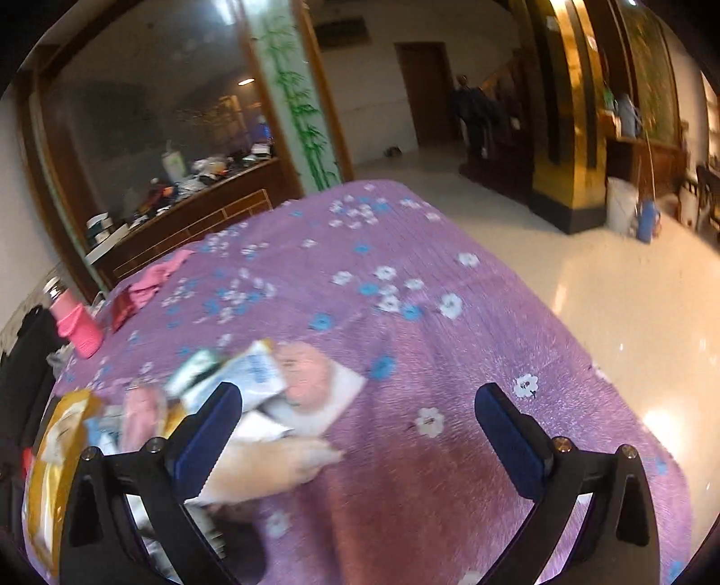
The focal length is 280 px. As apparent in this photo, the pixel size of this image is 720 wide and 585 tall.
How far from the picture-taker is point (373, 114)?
3582 millimetres

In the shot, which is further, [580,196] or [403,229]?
[580,196]

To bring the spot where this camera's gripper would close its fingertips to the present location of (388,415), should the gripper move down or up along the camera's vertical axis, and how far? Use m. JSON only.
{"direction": "down", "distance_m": 0.044}

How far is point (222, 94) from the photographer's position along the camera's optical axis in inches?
35.45

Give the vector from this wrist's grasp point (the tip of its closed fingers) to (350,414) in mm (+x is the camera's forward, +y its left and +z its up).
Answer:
(66, 8, -46)

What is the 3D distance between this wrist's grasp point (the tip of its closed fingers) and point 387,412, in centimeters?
7.6

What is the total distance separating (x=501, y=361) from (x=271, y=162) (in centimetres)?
115.8

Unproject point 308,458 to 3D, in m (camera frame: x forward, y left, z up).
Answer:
(0.142, 0.030, -0.091)

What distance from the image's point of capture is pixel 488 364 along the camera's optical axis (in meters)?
0.195

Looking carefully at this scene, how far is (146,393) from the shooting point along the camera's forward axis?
0.175 metres

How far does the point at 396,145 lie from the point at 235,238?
13.990 feet

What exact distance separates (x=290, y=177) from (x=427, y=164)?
282.9cm

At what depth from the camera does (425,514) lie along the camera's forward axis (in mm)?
126

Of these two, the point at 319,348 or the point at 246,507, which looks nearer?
the point at 246,507

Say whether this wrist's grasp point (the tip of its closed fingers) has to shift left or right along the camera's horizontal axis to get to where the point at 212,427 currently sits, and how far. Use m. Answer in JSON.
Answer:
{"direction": "left", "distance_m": 0.051}

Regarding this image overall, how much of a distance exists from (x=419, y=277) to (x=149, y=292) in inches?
21.46

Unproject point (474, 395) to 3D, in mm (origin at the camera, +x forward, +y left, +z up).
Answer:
(180, -84, -67)

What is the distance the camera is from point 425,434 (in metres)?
0.169

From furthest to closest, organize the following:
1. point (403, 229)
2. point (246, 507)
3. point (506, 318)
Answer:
point (403, 229)
point (506, 318)
point (246, 507)

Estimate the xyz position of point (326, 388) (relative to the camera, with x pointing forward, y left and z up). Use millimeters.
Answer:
(190, 24, -60)

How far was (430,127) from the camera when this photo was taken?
381.7 centimetres

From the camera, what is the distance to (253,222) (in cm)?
58.8

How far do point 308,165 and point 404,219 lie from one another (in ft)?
3.299

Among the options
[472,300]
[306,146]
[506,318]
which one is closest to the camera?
[506,318]

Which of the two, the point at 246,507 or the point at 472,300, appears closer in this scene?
the point at 246,507

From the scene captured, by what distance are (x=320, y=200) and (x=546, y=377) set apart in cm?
56.5

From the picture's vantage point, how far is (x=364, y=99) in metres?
3.410
